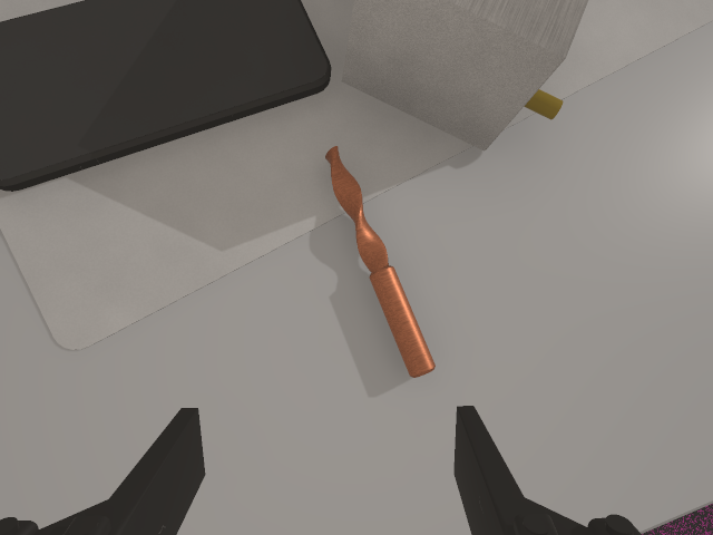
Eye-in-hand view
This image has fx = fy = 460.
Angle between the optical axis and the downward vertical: 14°
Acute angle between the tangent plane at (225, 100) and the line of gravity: 90°
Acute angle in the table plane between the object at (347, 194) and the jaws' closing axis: 68°
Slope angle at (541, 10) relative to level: 0°
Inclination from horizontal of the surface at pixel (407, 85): 90°
